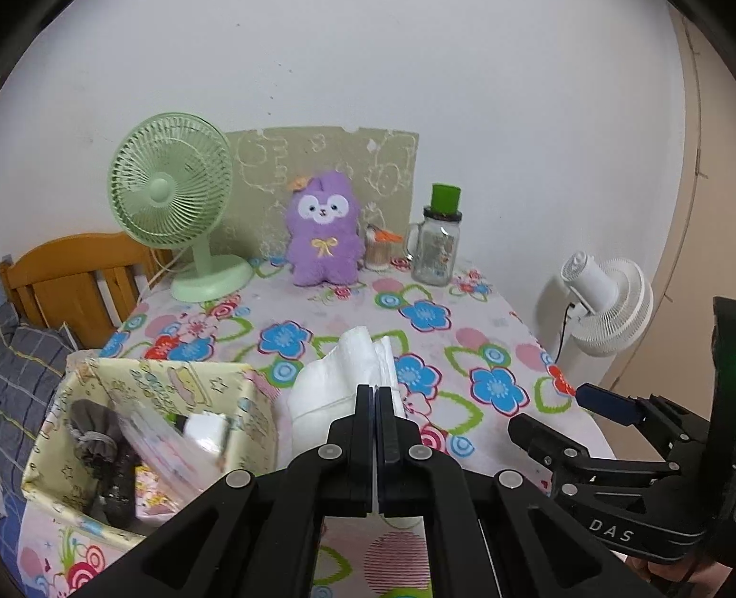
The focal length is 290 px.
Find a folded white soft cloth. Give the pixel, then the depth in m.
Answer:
(340, 380), 0.146 m

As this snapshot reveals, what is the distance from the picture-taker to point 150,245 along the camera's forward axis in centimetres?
36.7

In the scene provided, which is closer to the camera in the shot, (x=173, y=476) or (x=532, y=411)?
(x=173, y=476)

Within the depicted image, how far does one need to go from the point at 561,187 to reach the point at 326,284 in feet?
2.114

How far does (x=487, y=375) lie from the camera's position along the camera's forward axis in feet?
1.128

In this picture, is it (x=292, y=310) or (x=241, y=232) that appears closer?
(x=292, y=310)

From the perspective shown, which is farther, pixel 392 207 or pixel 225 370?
pixel 392 207

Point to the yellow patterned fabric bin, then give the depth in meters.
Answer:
(143, 380), 0.194 meters

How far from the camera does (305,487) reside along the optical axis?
0.060 m

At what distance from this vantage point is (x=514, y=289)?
0.748 metres

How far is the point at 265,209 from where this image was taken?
1.881 feet

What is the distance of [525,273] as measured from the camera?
28.56 inches

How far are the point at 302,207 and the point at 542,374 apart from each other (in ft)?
1.567

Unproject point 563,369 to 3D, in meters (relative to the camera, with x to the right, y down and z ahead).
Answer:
(0.803, 0.275, 0.982)

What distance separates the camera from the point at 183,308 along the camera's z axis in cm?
43.2

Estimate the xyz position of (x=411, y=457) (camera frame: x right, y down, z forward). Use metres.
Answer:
(0.012, 0.044, 0.073)

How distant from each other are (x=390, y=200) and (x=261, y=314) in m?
0.355

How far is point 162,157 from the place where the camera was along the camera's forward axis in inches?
11.47
